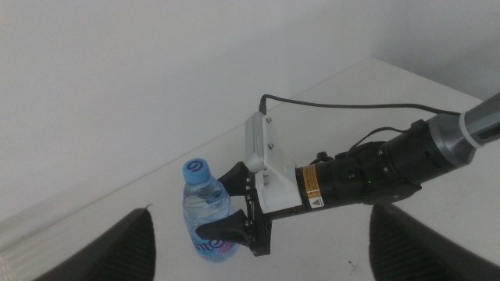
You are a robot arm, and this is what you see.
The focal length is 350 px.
How much reach is still needed along the approach axis to get level with the bottle at (207, 205)?
a. 27.7 cm
b. 45.5 cm
-> a.
How far do the fingertips need to slide left or right to match up with the bottle at (207, 205)?
a. right: 5.7 cm
b. left: 5.7 cm
-> b.
